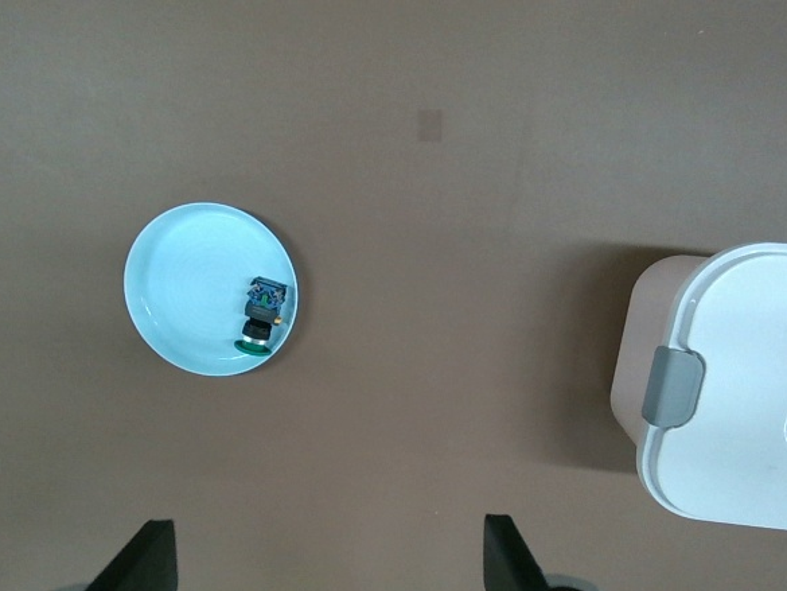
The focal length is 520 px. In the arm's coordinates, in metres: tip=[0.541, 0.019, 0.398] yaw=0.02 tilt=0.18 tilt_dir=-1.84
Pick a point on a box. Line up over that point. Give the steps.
Box: at (727, 391)
Going straight down, the gripper lands at: (375, 288)
Gap right in the image ≈ 0.278 m
Gap up in the image ≈ -0.056 m
Image right, in the arm's axes = (cos(yaw), sin(yaw)) = (cos(0.02), sin(0.02)) = (1.000, 0.020)
Image up, in the arm's axes = (-sin(yaw), cos(yaw)) = (-0.020, 1.000)
Move = gap right × image right + gap up × image up = 0.278 × (1.000, 0.020) + (-0.056) × (-0.020, 1.000) = (0.279, -0.050) m
Goal = tip + move = (0.541, 0.019) + (0.279, -0.050) = (0.820, -0.031) m
Distance to move = √(0.279² + (-0.050)²) = 0.283 m
Lined up before moving (within 0.02 m)? 0.283 ≥ 0.02, so no
